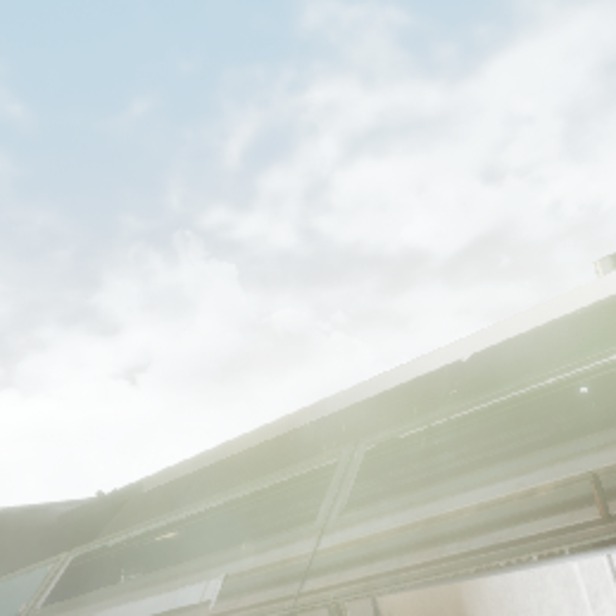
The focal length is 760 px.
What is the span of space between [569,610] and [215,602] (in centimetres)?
294

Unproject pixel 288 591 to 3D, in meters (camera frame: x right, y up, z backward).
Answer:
(-0.09, -1.61, -4.22)

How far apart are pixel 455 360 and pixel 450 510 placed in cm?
315

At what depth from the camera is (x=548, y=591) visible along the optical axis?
7.58 feet

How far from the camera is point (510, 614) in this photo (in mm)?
2467

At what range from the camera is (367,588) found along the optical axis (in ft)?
12.3

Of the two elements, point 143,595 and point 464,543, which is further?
point 143,595

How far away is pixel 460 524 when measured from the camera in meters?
3.65

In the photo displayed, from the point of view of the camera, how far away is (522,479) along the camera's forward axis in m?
3.58

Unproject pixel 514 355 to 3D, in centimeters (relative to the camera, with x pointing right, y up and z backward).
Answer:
(166, -40, -587)

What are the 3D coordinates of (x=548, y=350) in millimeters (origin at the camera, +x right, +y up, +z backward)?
(1823, -346, -5554)

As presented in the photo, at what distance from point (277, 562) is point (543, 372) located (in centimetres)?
195

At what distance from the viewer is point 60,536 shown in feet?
33.2

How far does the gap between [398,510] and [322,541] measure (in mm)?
562

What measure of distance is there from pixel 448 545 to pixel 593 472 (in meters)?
0.79

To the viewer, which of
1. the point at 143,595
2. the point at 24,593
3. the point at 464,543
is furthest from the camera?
the point at 24,593

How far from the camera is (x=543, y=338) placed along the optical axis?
579 centimetres

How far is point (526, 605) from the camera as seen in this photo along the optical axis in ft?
7.86

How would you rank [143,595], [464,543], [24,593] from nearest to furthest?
[464,543] < [143,595] < [24,593]

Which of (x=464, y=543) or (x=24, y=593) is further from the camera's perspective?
(x=24, y=593)

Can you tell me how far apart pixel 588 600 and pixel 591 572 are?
9cm

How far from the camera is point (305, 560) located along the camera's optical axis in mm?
4347
